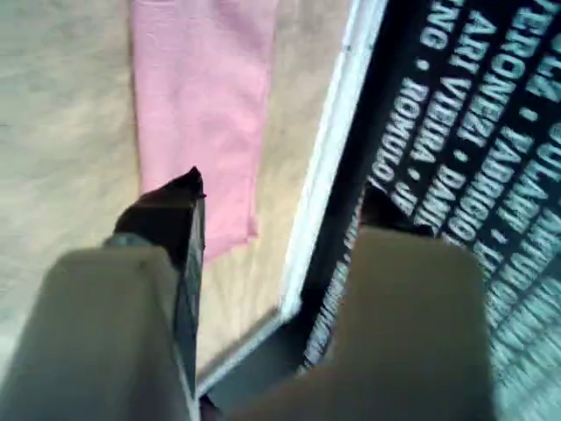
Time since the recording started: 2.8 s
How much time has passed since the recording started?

2.8 seconds have passed since the recording started.

Where along the depth axis is the spot near 329,158, counting from the camera, in m?

about 0.63 m

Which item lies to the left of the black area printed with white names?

A pink piece of fabric lies to the left of the black printed area.

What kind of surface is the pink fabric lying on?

A pale beige surface

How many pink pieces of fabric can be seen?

There is one pink piece of fabric.

